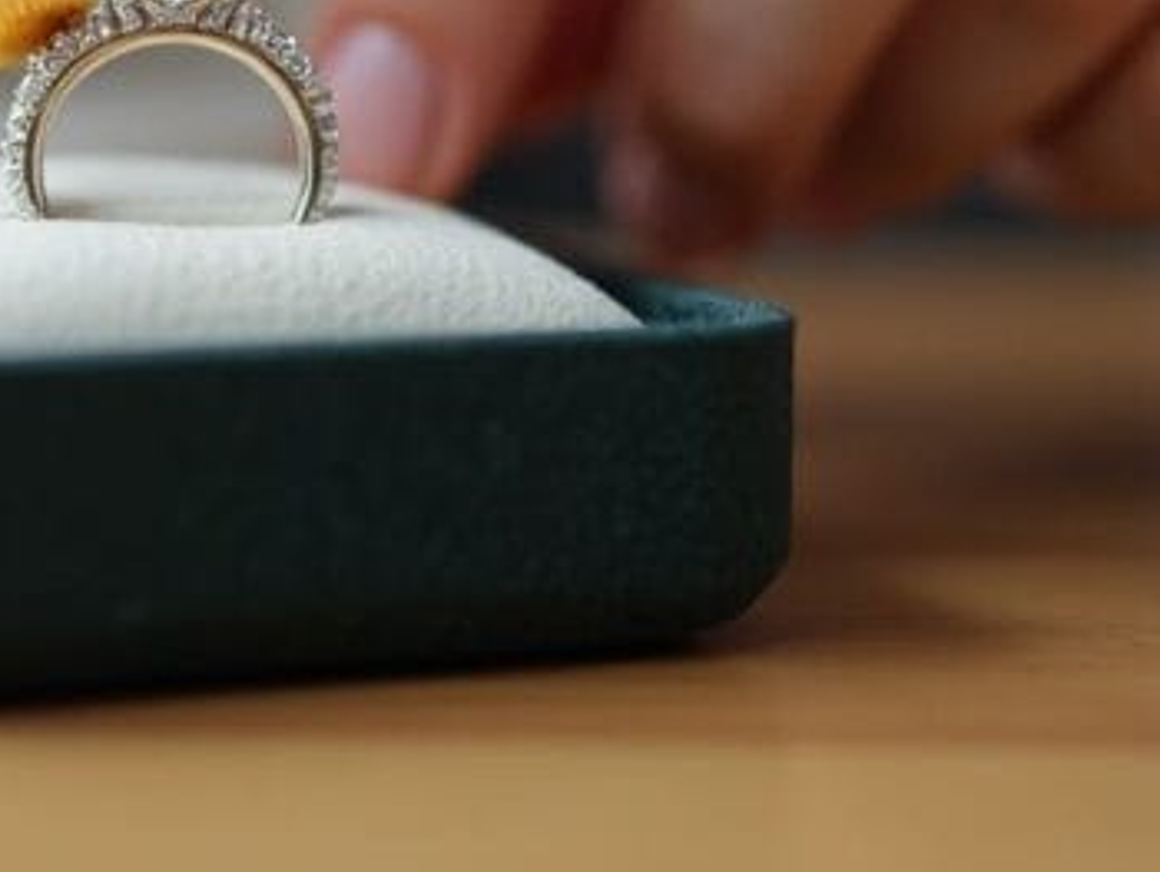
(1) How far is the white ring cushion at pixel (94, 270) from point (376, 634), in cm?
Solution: 2.5 cm
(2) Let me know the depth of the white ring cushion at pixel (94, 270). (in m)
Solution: 0.253 m
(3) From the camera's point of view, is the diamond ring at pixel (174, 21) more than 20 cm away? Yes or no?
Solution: yes
